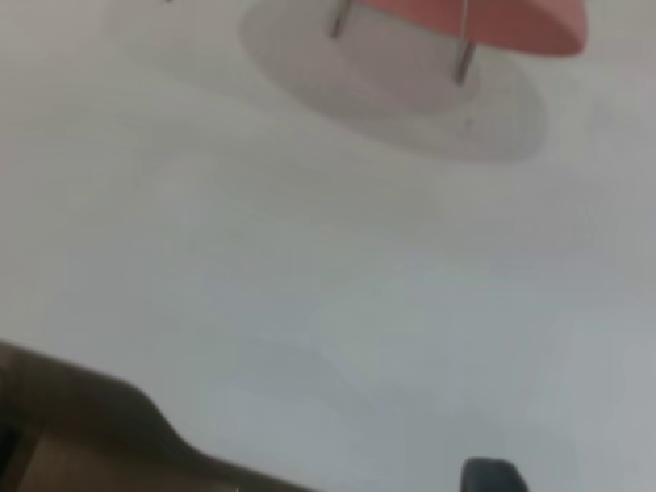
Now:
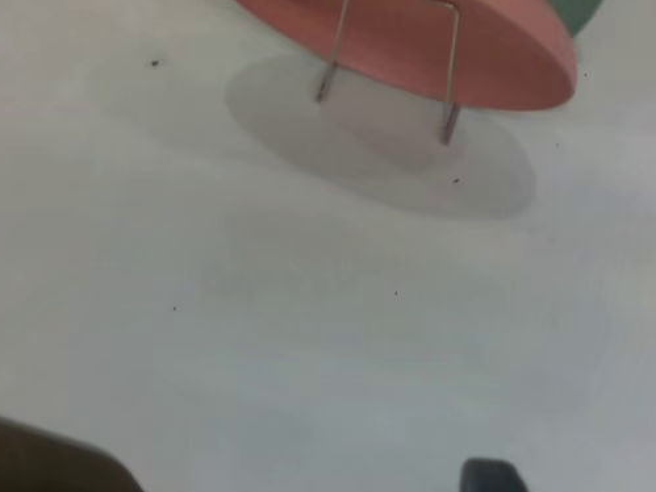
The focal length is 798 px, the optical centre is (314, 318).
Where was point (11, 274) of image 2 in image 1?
[37, 214]
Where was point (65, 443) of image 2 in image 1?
[94, 377]
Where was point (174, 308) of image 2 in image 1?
[192, 250]
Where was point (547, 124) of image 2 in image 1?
[562, 62]
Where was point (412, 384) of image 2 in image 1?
[416, 326]
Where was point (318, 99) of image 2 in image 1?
[334, 34]
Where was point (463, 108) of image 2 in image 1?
[478, 46]
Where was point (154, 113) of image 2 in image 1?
[171, 50]
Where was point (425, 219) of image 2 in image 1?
[436, 161]
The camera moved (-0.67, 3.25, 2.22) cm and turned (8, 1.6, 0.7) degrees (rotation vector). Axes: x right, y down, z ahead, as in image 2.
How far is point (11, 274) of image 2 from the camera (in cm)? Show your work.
Match in image 1: (37, 214)
Lens distortion: small
Corrected for the turn = (37, 214) rotated by (-8, -1.6, -0.7) degrees = (14, 329)
Disparity in y = 329 − 274 = 55 px
Pixels from centre = 329 − 318 = 11 px
Depth = (focal length × move down − pixels from centre × move ahead) ÷ disparity = (798 × 3.25 − 11 × 2.22) ÷ 55 = (2593.5 − 24.42) ÷ 55 = 2569.08 ÷ 55 = 46.7 cm
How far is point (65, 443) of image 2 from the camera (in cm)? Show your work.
Match in image 1: (94, 377)
Lens distortion: small
Corrected for the turn = (94, 377) rotated by (-8, -1.6, -0.7) degrees = (66, 495)
Disparity in y = 495 − 443 = 52 px
Pixels from centre = 495 − 318 = 177 px
Depth = (focal length × move down − pixels from centre × move ahead) ÷ disparity = (798 × 3.25 − 177 × 2.22) ÷ 52 = (2593.5 − 392.94) ÷ 52 = 2200.56 ÷ 52 = 42.3 cm
